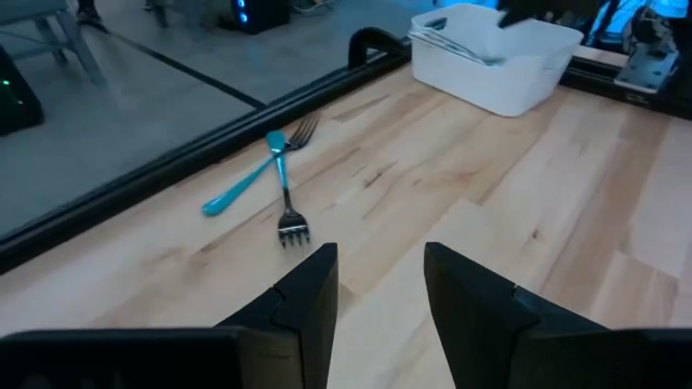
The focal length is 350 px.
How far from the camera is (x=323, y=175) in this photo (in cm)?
36.8

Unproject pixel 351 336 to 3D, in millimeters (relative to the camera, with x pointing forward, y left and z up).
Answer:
(241, -2, -96)

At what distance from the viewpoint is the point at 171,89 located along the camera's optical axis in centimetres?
243.3

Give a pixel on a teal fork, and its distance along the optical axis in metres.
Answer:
(243,185), 0.355 metres

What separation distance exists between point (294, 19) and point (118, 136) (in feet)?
7.569

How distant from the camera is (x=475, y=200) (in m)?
0.341

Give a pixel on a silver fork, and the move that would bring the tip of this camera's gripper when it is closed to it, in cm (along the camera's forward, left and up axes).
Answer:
[289, 200], offset (22.4, 6.7, 1.7)

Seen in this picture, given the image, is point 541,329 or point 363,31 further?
point 363,31

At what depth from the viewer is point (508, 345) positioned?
0.061 meters

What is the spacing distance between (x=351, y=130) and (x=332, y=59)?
101.92 inches

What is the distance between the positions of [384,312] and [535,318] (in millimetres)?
203

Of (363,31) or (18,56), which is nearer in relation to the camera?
(363,31)

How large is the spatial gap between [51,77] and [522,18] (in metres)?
3.281

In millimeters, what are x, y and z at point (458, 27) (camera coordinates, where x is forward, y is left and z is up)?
(549, -173, 269)

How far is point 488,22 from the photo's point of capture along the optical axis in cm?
52.7

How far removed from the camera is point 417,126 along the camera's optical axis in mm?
437

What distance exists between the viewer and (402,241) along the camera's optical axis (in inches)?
11.92

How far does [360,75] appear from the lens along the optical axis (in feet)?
1.688
